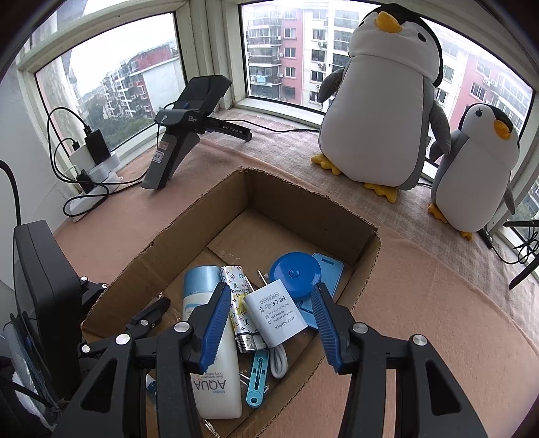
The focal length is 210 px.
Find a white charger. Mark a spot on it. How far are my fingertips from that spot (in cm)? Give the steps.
Where the fingertips would meet: at (272, 291), depth: about 12.9 cm
White charger: at (276, 311), depth: about 15.5 cm
Ahead = object depth - fingertip depth = 15.5 - 12.9 = 2.6 cm
Right of the fingertips: about 0.4 cm
Down from the fingertips: about 2.4 cm
Distance = sqrt(ahead^2 + right^2 + down^2) = sqrt(2.6^2 + 0.4^2 + 2.4^2) = 3.6 cm
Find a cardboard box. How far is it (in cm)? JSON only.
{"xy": [311, 210], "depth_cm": 21.0}
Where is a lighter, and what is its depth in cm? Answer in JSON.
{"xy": [237, 303], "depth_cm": 17.2}
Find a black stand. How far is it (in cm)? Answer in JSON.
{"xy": [194, 114], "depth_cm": 26.1}
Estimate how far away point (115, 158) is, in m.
0.317
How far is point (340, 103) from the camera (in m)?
0.244
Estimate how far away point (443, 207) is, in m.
0.242
